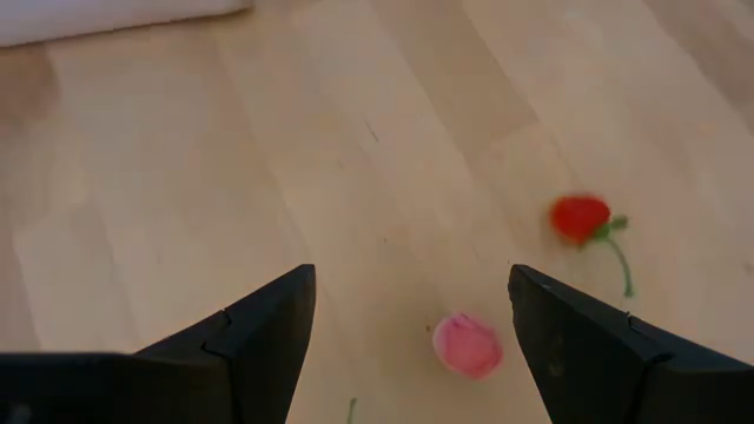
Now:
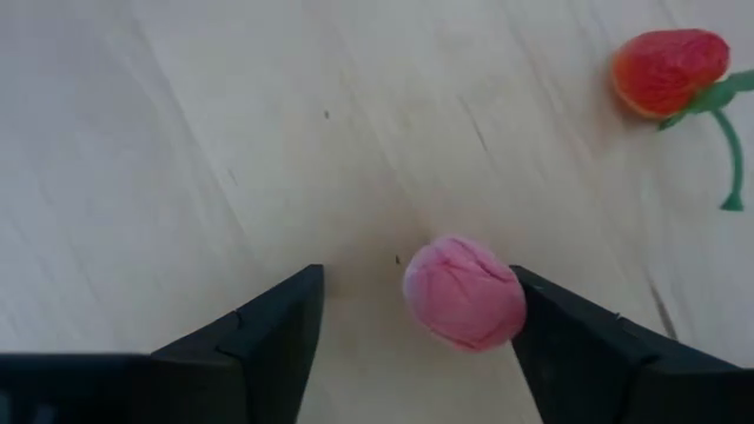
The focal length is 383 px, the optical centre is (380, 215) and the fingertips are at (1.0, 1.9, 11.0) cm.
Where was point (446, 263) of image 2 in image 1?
[456, 326]
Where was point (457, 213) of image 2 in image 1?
[462, 296]
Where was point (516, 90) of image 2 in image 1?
[495, 227]
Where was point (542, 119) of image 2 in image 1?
[512, 244]
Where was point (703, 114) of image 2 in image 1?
[602, 240]
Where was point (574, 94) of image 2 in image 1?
[530, 230]
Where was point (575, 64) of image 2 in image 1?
[530, 214]
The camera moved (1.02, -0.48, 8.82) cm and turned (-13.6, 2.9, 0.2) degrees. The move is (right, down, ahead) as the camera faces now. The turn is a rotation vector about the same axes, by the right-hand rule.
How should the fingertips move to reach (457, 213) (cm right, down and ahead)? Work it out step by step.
In image 1: (462, 296)
Lens distortion: small, but there's too little parallax to triangulate reliably
Depth by eye ≈ 11.4 cm
Right of the camera = (x - centre x) · depth / focal length = (457 - 380) · 11.4 / 383 = 2.3 cm
Down from the camera = (y - centre y) · depth / focal length = (213 - 215) · 11.4 / 383 = -0.1 cm
Offset = (right, down, depth) - fingertips = (2.3, -0.1, 11.4) - (1.0, 1.9, 11.0) = (1.3, -2.0, 0.4) cm
Between the fingers? maybe
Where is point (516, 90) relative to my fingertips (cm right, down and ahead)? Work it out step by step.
In image 1: (495, 227)
Lens distortion: small
With the camera's turn undone = (495, 227) rotated by (13.6, -2.9, -0.2) degrees = (476, 135)
Shift in y = 135 - 90 = 45 px
Pixels from centre = 135 - 215 = -80 px
Depth = (focal length · move down - pixels from centre · move ahead) / shift = (383 · (-0.48) - (-80) · 8.82) / 45 = (-183.84 - (-705.6)) / 45 = 521.76 / 45 = 11.6 cm
Right of the camera = (x - centre x) · depth / focal length = (516 - 380) · 11.6 / 383 = 4.1 cm
Down from the camera = (y - centre y) · depth / focal length = (90 - 215) · 11.6 / 383 = -3.8 cm
Offset = (right, down, depth) - fingertips = (4.1, -3.8, 11.6) - (1.0, 1.9, 11.0) = (3.1, -5.7, 0.6) cm
Between the fingers? no
